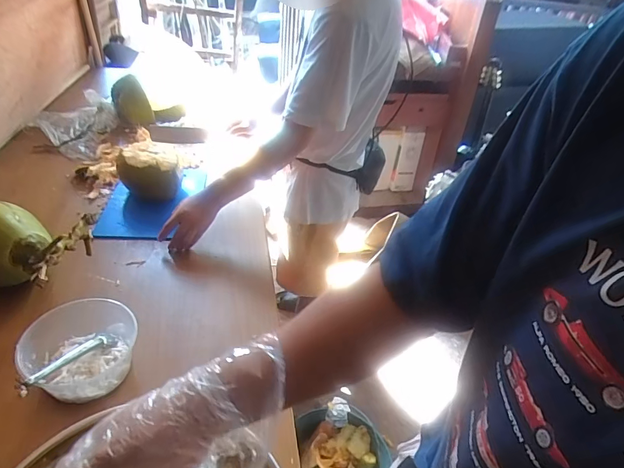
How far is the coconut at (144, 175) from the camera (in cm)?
109.1
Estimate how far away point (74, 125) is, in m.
1.300
